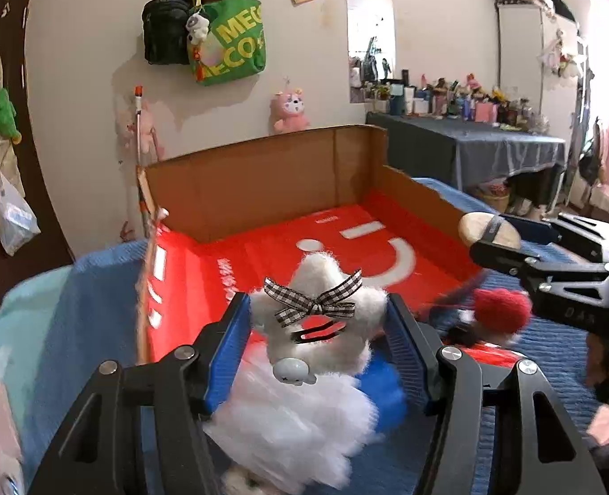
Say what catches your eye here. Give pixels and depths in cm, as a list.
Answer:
- white plush (318,313): 10.9 cm
- box (273,176): 38.4 cm

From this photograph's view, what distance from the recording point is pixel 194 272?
1.052 ft

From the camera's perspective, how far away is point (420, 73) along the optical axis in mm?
1272

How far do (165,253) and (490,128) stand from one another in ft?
4.77

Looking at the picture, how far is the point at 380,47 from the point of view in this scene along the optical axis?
1.14m

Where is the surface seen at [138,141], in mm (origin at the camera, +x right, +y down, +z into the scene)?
(-712, -435, 952)

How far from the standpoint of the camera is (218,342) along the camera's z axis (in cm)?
8.2

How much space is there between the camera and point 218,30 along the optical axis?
78.5cm

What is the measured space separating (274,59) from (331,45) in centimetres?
29.9

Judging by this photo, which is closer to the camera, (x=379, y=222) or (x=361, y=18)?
(x=379, y=222)

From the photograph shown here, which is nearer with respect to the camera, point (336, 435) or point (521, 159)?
point (336, 435)

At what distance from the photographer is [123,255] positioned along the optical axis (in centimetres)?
38.2

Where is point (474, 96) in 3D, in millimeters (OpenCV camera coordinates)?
(1043, -915, 1265)

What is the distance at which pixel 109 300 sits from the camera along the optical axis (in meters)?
0.29

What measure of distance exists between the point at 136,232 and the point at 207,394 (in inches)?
59.65

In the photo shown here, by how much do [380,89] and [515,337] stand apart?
1370mm

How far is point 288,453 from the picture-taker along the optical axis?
11.4 centimetres

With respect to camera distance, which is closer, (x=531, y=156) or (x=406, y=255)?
(x=406, y=255)
